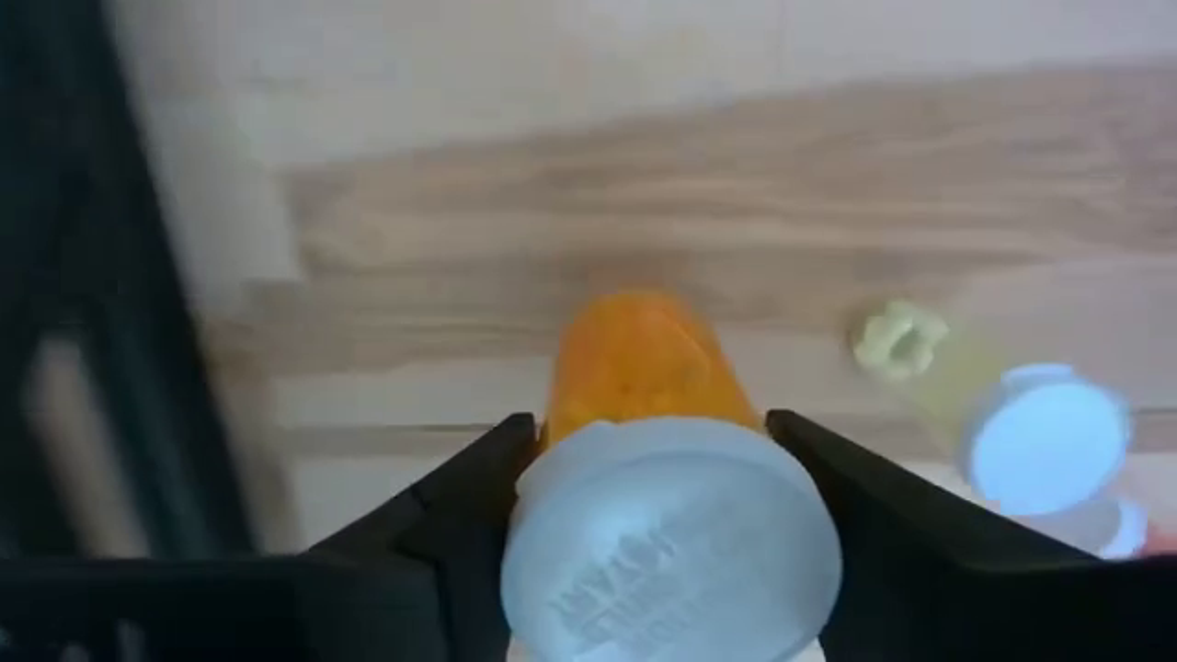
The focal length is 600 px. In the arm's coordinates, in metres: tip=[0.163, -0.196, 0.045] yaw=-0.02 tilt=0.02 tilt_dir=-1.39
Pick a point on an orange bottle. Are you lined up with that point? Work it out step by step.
Orange bottle: pixel (648, 451)
Where the gripper would land: (649, 440)
Offset right in the image ≈ -0.003 m
Offset up in the image ≈ 0.022 m
Image right, in the arm's axes = (cos(yaw), sin(yaw)) = (cos(-0.02), sin(-0.02)) = (1.000, -0.020)
Image up, in the arm's axes = (-sin(yaw), cos(yaw)) = (0.020, 1.000)
Move = offset right × image right + offset up × image up = -0.003 × (1.000, -0.020) + 0.022 × (0.020, 1.000) = (-0.003, 0.022) m
Goal = tip + move = (0.163, -0.196) + (-0.003, 0.022) = (0.160, -0.174) m
Length of the move = √((-0.003)² + 0.022²) = 0.022 m
Lined up (within 0.02 m)? 0.022 ≥ 0.02, so no
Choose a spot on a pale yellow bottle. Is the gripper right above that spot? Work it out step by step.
Pale yellow bottle: pixel (1005, 414)
Where the gripper would land: (649, 440)
Offset right in the image ≈ 0.060 m
Offset up in the image ≈ 0.008 m
Image right, in the arm's axes = (cos(yaw), sin(yaw)) = (cos(-0.02), sin(-0.02)) = (1.000, -0.020)
Image up, in the arm's axes = (-sin(yaw), cos(yaw)) = (0.020, 1.000)
Move = offset right × image right + offset up × image up = 0.060 × (1.000, -0.020) + 0.008 × (0.020, 1.000) = (0.060, 0.007) m
Goal = tip + move = (0.163, -0.196) + (0.060, 0.007) = (0.223, -0.189) m
Length of the move = √(0.060² + 0.007²) = 0.060 m
Lined up (within 0.02 m)? 0.060 ≥ 0.02, so no
